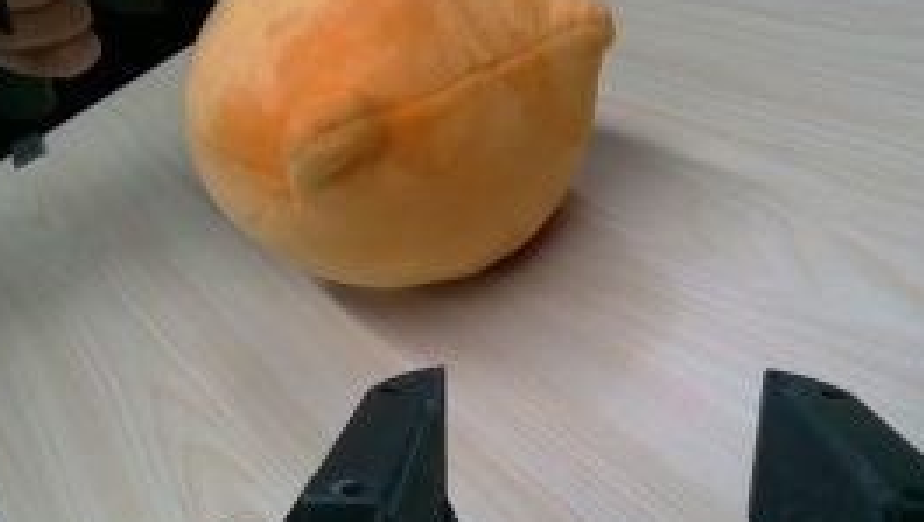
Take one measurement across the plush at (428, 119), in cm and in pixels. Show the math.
Actual span ≈ 12.0 cm
Edge pixels: (187, 119), (589, 119)
Apparent span = 589 - 187 = 402 px
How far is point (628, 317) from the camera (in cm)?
23.6
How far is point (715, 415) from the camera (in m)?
0.202
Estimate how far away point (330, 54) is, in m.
0.202
